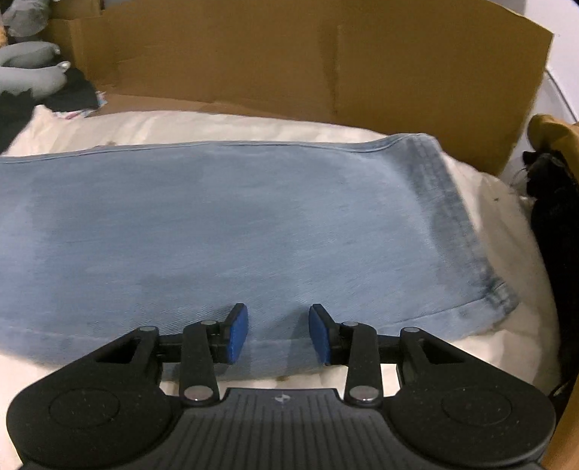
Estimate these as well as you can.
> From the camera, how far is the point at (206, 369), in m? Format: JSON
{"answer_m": 0.063}
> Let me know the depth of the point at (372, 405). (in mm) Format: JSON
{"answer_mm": 51}
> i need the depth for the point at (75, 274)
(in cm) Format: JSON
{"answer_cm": 13.8}
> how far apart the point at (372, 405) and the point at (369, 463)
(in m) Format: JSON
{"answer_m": 0.017}
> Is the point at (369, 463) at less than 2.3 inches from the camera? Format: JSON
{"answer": true}
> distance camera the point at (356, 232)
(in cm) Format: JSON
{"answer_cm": 18.2}
